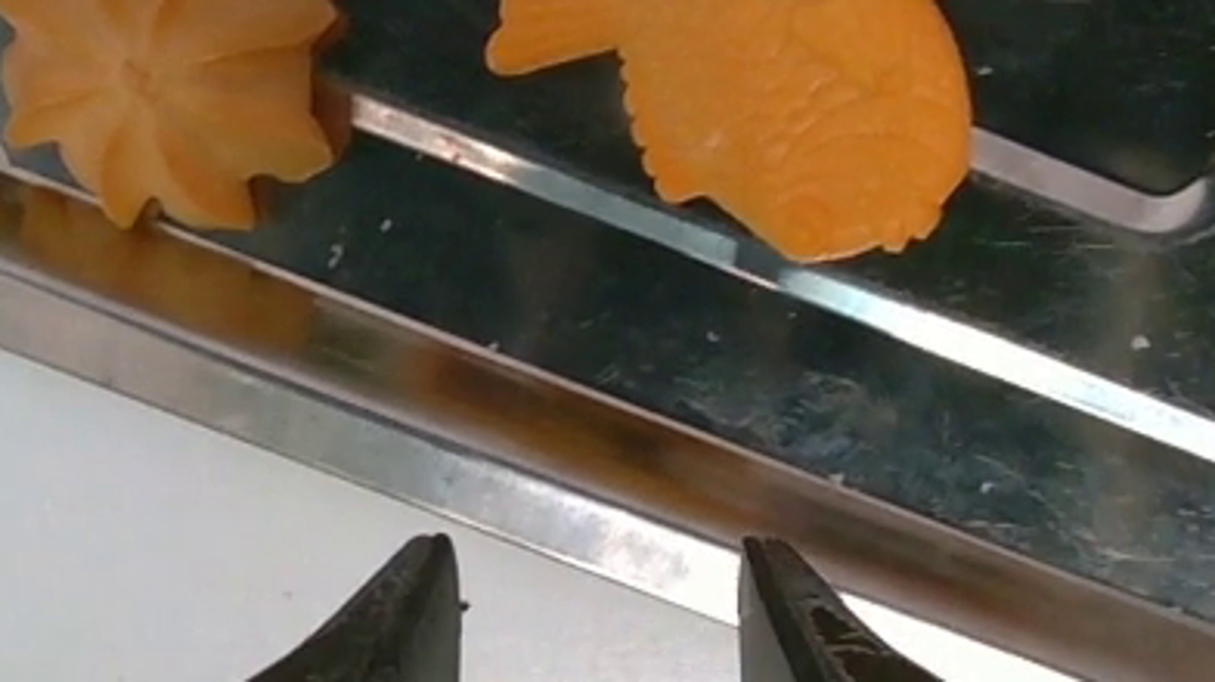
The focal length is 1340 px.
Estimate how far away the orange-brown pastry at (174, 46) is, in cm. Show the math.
True size ≈ 3.5 cm
Edge pixels: (13, 46), (314, 46)
Apparent size = 314 - 13 = 301 px
Depth = focal length × true size / apparent size = 1340 × 3.5 / 301 = 15.6 cm
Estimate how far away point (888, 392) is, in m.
0.17
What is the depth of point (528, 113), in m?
0.16
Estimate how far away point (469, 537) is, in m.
0.18
